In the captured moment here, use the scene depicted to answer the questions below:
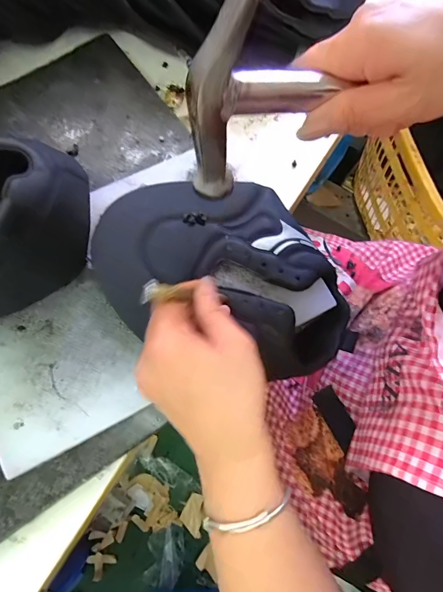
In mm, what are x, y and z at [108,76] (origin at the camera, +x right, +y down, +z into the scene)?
(-123, -239, 375)

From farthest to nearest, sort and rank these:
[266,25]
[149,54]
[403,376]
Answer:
1. [149,54]
2. [266,25]
3. [403,376]

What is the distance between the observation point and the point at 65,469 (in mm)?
280

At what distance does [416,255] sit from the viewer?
1.386 feet

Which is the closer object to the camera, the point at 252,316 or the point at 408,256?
the point at 252,316

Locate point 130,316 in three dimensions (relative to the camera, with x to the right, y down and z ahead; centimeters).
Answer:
(-7.4, 1.7, 27.3)

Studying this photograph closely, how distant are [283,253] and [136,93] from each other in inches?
9.82

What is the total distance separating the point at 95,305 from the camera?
0.948ft

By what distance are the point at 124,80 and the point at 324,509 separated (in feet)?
1.618

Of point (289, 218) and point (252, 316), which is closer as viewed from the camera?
point (252, 316)

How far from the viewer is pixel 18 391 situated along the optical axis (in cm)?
27.1

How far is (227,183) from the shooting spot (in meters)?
0.238

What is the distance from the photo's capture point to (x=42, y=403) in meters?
0.270

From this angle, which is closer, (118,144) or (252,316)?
(252,316)

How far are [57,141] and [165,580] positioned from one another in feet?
3.437

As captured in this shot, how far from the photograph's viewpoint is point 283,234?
296mm

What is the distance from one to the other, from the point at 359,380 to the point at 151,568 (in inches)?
36.88

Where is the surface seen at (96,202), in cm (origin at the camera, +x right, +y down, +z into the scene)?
(-11.5, -8.6, 31.4)

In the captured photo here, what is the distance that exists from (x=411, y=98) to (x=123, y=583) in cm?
119.2

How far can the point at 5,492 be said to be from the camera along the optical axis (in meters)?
0.276

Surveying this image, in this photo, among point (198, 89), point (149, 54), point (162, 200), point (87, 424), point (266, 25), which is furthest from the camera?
point (149, 54)

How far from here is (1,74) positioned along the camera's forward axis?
1.311 ft

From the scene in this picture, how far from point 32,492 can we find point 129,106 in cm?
38.1
